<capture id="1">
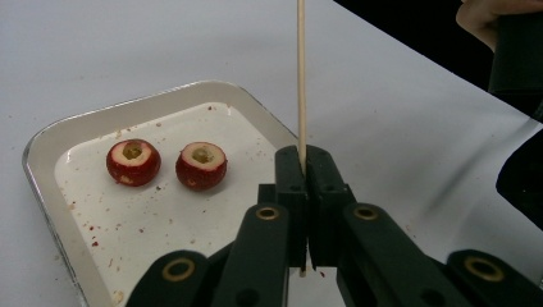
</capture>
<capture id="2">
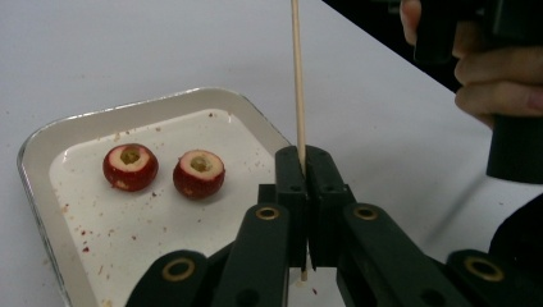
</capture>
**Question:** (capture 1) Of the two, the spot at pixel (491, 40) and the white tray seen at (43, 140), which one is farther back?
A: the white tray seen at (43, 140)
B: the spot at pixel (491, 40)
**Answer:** A

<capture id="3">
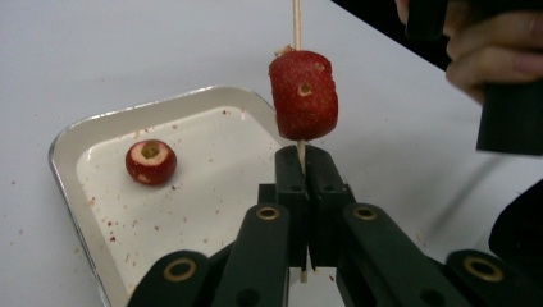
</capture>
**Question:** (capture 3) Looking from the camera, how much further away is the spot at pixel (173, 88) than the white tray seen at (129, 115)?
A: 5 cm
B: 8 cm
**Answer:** A

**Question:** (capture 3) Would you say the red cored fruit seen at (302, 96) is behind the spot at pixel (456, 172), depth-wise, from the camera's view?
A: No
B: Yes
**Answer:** A

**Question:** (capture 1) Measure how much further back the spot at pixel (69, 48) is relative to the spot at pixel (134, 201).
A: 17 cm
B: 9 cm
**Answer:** B

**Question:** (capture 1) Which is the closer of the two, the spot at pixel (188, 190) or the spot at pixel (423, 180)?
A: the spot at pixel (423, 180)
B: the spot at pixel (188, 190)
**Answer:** B

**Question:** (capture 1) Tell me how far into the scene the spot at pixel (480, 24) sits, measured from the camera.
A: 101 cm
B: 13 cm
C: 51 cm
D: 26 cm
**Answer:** B

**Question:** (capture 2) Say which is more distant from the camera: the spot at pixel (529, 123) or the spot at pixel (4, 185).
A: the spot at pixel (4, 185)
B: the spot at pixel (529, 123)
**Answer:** A

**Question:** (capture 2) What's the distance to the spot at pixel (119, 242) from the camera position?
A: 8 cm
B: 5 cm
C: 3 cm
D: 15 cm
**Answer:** D

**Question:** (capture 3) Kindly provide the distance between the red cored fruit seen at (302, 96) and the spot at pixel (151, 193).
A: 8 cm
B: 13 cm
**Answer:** B

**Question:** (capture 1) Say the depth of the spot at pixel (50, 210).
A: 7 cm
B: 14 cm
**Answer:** B

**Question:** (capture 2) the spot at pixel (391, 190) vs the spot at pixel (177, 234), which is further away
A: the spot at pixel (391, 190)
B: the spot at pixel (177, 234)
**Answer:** A

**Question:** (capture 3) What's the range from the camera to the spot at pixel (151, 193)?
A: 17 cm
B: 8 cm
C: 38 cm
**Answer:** A

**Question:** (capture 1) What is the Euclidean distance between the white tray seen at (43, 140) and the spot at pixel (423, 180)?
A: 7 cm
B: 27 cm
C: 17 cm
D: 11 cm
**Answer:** B

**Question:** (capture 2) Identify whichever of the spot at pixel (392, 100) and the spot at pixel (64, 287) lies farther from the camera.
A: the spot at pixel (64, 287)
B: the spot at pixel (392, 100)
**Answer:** B

